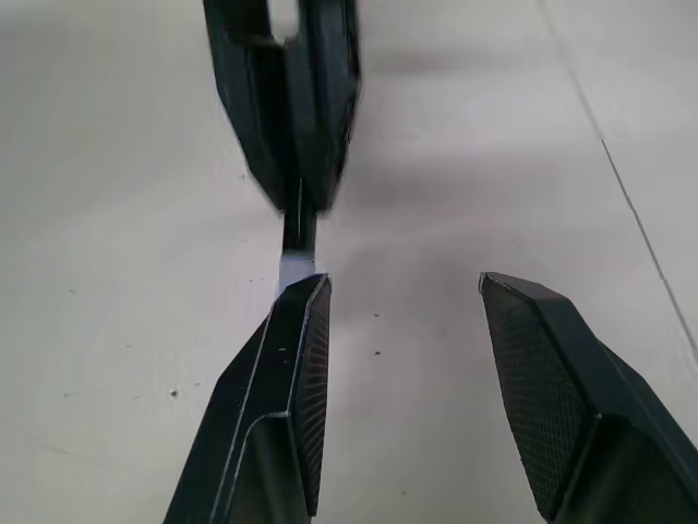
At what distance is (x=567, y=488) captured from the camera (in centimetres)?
6.3

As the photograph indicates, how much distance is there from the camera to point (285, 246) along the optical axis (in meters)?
0.12

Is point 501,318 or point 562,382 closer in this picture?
point 562,382

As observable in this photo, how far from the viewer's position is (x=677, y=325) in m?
0.19

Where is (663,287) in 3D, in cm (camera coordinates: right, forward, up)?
(15.0, 20.0, -1.2)

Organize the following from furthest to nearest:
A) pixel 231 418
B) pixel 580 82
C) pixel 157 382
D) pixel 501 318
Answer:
pixel 580 82 > pixel 157 382 > pixel 501 318 > pixel 231 418

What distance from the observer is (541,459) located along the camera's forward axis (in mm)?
70

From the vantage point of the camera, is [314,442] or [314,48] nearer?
[314,442]

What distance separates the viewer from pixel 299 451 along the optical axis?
0.06 metres

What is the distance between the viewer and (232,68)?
10.1cm

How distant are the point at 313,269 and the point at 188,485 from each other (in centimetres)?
7.5

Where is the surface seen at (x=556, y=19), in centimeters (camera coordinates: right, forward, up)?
(12.8, 25.6, 14.6)

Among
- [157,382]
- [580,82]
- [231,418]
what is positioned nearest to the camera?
[231,418]

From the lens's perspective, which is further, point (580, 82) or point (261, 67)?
point (580, 82)

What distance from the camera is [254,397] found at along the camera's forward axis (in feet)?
0.20

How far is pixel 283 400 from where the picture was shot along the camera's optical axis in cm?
6.0

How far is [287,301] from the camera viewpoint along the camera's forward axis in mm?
77

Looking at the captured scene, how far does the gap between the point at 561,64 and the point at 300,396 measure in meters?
0.26

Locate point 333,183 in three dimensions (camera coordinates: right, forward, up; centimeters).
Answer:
(-0.3, 12.1, 2.2)

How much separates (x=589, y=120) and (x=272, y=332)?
237mm

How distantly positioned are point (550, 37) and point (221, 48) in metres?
0.23

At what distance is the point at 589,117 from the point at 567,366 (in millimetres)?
222
